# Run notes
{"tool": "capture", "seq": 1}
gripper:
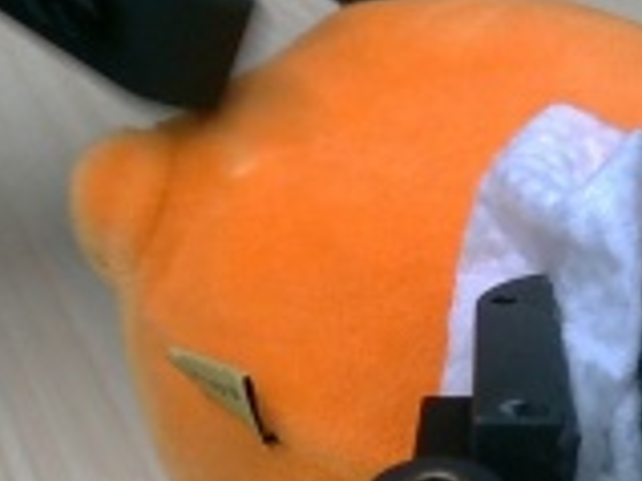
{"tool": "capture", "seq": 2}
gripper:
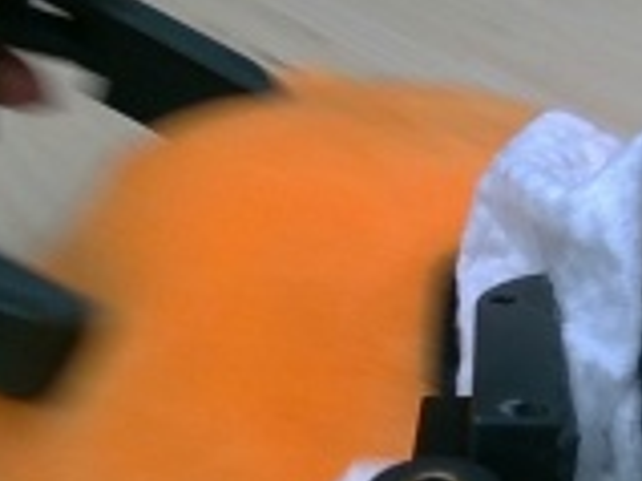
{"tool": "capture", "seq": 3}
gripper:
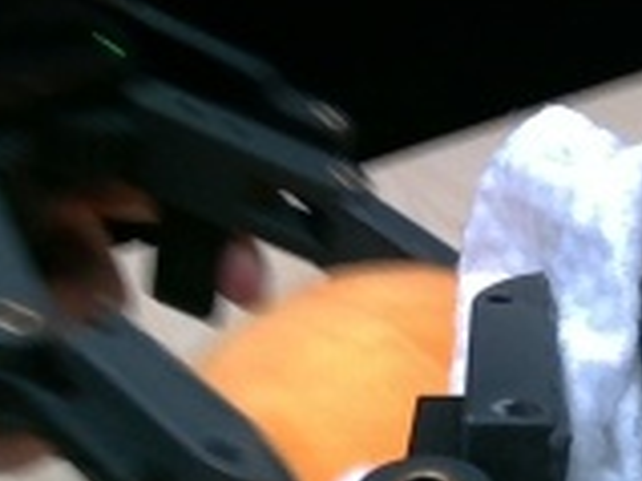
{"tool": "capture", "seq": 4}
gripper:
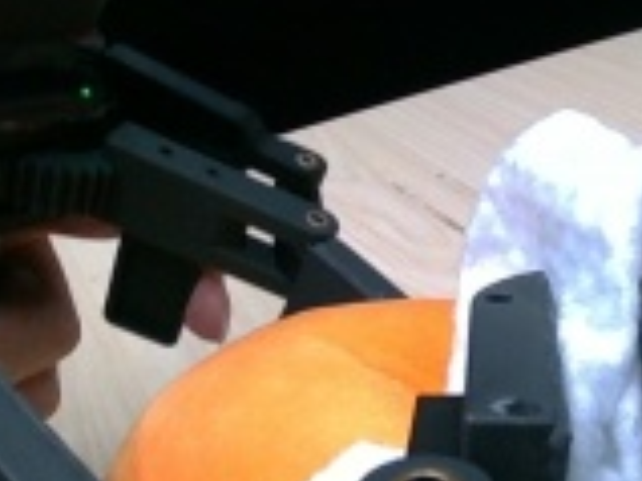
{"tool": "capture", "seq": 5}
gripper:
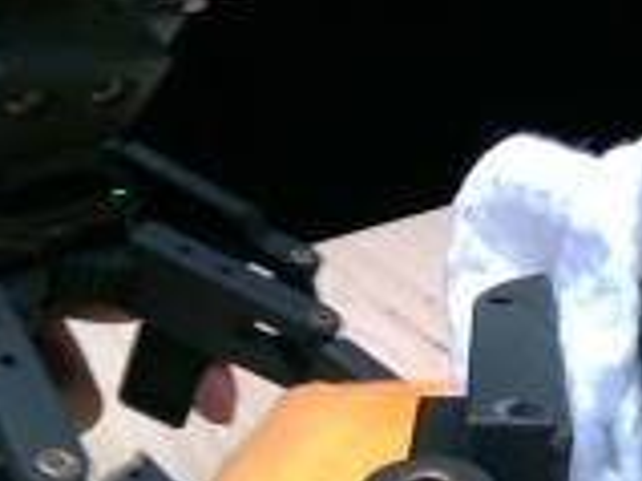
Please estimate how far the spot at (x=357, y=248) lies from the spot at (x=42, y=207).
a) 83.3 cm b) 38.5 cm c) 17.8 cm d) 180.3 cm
b)

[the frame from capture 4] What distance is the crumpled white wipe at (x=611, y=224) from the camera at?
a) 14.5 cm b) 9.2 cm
b)

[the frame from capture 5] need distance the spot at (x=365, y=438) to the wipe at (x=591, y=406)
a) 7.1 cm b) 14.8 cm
a)

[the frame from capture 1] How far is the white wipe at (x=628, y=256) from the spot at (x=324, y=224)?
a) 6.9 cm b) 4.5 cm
b)

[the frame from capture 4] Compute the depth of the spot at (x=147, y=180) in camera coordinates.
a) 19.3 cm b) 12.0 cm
a)

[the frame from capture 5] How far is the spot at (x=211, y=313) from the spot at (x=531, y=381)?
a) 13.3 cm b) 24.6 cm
a)

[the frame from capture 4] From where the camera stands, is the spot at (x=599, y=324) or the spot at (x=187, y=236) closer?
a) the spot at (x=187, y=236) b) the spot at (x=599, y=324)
b)

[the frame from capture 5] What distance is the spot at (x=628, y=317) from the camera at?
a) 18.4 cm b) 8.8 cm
b)

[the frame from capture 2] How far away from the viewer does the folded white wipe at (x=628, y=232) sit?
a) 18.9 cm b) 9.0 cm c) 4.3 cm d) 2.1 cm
b)

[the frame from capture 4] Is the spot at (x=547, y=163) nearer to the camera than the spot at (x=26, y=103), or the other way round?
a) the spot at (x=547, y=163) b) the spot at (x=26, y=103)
a)

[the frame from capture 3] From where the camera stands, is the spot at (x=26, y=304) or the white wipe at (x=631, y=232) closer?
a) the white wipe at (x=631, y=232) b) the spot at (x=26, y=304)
a)

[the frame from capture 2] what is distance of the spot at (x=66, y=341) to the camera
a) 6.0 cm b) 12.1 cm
b)

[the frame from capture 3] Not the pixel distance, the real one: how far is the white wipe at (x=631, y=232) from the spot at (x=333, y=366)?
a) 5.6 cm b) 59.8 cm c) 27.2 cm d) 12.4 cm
a)

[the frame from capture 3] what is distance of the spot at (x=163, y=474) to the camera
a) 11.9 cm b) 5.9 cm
a)

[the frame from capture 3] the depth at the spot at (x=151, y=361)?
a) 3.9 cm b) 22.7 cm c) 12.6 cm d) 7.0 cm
c)

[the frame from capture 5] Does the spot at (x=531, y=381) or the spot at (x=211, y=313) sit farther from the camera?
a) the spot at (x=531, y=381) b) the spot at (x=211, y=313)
b)

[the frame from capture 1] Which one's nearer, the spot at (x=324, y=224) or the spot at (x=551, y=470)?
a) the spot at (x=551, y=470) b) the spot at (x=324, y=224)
a)

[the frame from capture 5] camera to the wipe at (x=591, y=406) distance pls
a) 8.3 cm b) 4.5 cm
a)

